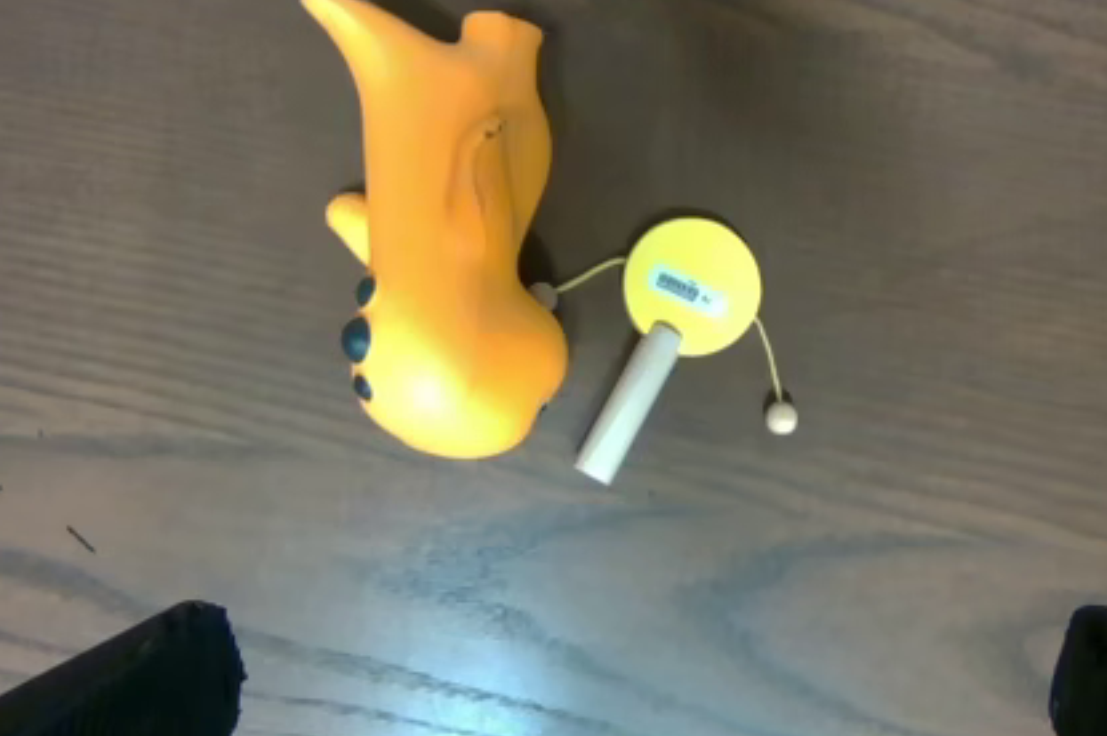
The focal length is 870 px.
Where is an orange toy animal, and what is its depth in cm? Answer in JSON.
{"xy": [452, 340], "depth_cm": 25.2}
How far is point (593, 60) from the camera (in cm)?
32.6
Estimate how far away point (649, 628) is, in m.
0.314
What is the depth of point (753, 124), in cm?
32.8
